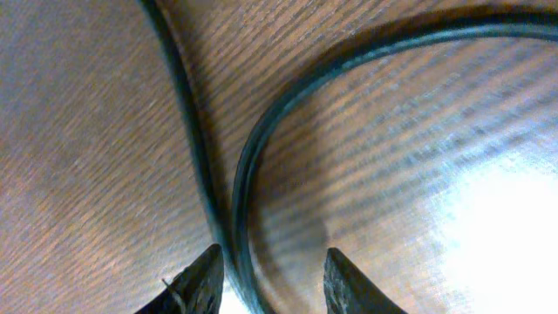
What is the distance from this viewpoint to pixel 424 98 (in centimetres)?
8.0

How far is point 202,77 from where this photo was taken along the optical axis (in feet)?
0.312

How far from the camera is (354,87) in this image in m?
0.084

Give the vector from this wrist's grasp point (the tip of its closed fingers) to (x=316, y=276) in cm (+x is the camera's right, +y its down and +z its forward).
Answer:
(1.5, 0.9, 0.9)

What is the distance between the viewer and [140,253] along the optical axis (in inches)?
4.84

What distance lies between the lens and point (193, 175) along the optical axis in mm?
106

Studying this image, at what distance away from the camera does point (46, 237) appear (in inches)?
5.37

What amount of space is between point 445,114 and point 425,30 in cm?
2.4

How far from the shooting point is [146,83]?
0.101 metres

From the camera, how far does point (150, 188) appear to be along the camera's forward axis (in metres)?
0.113

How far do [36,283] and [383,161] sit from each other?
182 millimetres

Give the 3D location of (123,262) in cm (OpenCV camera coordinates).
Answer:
(-6.9, 4.8, 12.7)

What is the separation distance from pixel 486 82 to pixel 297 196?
6.3 centimetres

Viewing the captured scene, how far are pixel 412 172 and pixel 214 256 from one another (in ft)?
0.212

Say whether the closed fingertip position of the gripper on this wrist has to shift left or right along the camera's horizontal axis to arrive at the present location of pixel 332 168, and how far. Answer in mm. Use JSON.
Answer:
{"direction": "right", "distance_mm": 18}

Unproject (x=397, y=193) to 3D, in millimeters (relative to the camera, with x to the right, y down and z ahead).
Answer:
(38, 12, 89)

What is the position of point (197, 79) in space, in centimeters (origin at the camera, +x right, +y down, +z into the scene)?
(-2.7, -2.6, 9.6)

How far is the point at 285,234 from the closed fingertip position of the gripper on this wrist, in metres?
0.011

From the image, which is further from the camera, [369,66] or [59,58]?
[59,58]

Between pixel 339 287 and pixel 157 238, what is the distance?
0.080 metres

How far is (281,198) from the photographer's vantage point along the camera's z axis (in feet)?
0.325

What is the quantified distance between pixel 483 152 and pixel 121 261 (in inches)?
5.74

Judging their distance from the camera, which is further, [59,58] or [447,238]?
[59,58]

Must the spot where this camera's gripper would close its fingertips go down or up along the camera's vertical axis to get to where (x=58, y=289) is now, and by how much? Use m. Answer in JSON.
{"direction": "down", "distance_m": 0.033}
